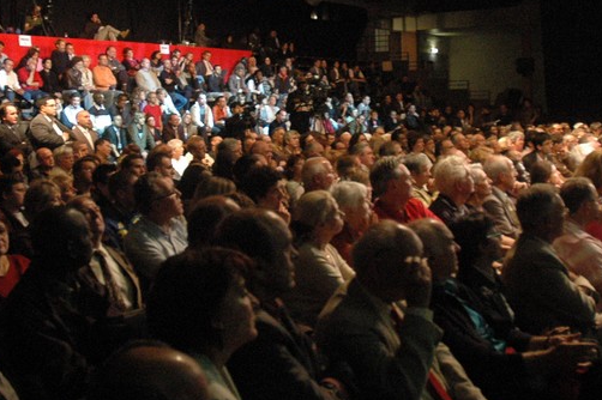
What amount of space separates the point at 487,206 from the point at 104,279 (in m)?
2.79

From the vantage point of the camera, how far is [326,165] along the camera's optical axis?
433cm

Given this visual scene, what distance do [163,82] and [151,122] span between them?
1.92 meters

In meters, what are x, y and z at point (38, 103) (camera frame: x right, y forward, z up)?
(-3.02, 9.49, 1.11)

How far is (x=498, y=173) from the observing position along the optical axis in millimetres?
5386

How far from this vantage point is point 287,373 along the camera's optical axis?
1.91 meters

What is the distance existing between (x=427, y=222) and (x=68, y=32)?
45.6ft

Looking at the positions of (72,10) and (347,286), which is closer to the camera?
(347,286)

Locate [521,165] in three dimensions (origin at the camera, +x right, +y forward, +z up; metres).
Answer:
(1.93, 7.41, 0.30)

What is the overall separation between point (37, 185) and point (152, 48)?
10.7m

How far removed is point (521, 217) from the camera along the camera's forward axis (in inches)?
131

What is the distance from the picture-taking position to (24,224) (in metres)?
4.12

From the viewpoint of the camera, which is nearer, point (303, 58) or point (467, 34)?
point (303, 58)

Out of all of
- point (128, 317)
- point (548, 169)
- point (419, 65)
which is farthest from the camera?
point (419, 65)

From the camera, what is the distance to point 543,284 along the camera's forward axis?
3.21 metres

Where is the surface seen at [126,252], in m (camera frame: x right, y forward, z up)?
(-0.73, 3.51, -0.22)

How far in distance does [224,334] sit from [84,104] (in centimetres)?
1053

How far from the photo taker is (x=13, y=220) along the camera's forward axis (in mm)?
4119

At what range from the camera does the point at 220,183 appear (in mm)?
3520

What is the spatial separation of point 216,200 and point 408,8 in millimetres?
21717

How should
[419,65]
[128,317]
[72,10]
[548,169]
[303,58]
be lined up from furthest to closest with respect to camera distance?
[419,65]
[303,58]
[72,10]
[548,169]
[128,317]

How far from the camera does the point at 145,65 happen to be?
13.3 m

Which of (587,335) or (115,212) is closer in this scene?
(587,335)
